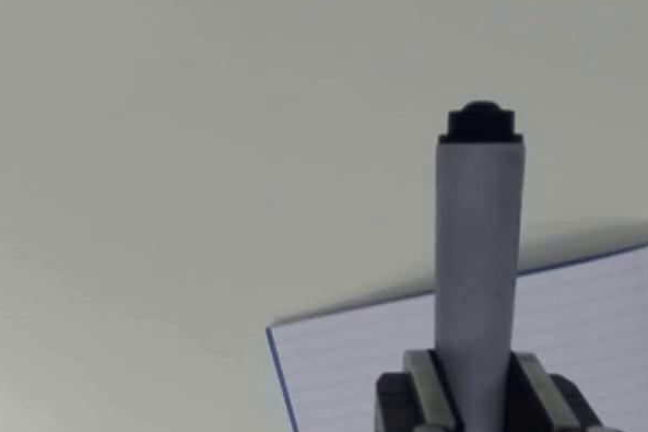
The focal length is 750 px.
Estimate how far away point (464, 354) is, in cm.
15.7
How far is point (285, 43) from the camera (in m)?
0.30
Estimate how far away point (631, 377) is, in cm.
29.8
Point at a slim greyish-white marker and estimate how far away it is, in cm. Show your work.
Location: (479, 163)
Edge pixels: (435, 297), (514, 297)
Span in the image = 514 − 435 = 79 px
Actual span ≈ 1.6 cm
Distance = focal length × actual span ÷ span in the image = 750 × 1.6 ÷ 79 = 15.2 cm
